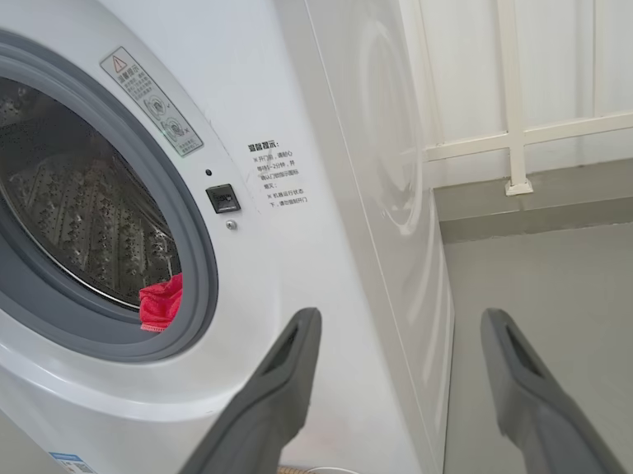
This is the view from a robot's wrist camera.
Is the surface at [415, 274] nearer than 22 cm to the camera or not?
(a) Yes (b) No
(b) No
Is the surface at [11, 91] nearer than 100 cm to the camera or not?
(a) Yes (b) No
(a) Yes
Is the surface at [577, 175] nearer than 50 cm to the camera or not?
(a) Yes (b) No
(b) No
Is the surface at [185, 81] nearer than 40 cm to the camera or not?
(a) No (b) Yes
(b) Yes
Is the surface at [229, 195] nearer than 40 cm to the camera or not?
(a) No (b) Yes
(b) Yes
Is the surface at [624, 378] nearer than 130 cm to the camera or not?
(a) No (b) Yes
(b) Yes
